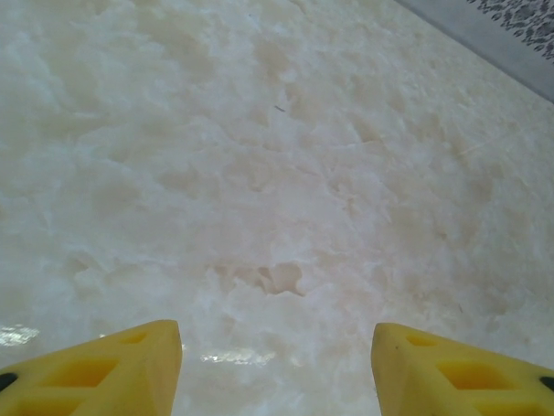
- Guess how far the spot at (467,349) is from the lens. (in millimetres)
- 75 millimetres.
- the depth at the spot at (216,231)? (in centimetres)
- 27.5 centimetres.
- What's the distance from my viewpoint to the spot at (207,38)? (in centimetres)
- 32.6 centimetres.
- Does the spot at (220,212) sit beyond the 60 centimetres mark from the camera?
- No.
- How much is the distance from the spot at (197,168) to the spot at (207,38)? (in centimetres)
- 13.1 centimetres.
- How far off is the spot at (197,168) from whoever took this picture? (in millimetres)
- 283 millimetres.
